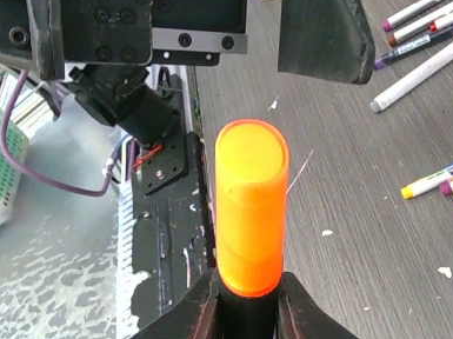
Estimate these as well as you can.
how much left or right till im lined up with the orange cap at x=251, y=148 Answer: Right by 0.1cm
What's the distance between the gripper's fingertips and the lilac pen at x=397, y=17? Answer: 40.7cm
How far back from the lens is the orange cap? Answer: 9.5cm
